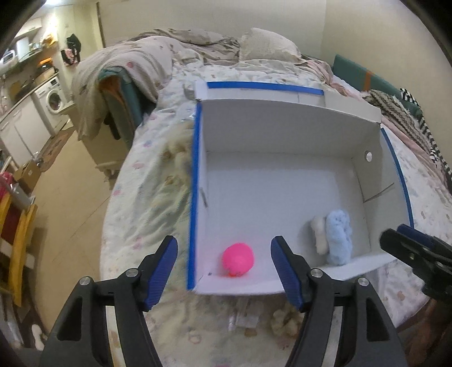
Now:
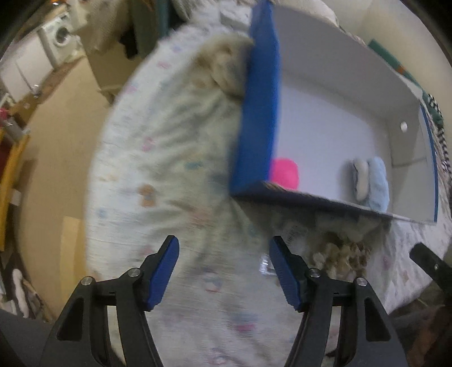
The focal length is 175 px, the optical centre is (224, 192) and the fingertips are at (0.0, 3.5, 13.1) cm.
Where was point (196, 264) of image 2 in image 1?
[182, 326]
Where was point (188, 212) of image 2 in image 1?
[172, 292]
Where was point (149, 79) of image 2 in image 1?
[129, 182]
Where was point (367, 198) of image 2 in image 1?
[328, 252]
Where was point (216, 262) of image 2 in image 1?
[195, 324]
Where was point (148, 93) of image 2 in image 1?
[130, 196]
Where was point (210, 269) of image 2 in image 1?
[192, 328]
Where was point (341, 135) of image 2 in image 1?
[297, 198]
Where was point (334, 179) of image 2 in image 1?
[294, 242]
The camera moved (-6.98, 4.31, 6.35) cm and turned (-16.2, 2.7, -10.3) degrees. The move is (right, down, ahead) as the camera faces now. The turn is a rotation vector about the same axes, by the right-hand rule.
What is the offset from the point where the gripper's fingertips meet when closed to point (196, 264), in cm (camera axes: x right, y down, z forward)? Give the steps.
In image 1: (182, 326)
Lens distortion: too large to triangulate
Depth ≈ 16.4 cm
Right of the camera ≈ -2.8 cm
Down from the camera ≈ 7.4 cm
From the fingertips = (right, down, depth) − fingertips = (-2.8, 7.4, 16.4) − (0.0, 3.5, 13.1) = (-2.8, 3.9, 3.3) cm
Between the fingers? no
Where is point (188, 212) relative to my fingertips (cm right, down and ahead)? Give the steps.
In image 1: (172, 292)
Lens distortion: too large to triangulate
Depth ≈ 17.9 cm
Right of the camera = (x − centre x) × depth / focal length = (188 − 224) × 17.9 / 175 = -3.7 cm
Down from the camera = (y − centre y) × depth / focal length = (212 − 192) × 17.9 / 175 = 2.0 cm
From the fingertips = (right, down, depth) − fingertips = (-3.7, 2.0, 17.9) − (0.0, 3.5, 13.1) = (-3.7, -1.5, 4.8) cm
Between the fingers? no
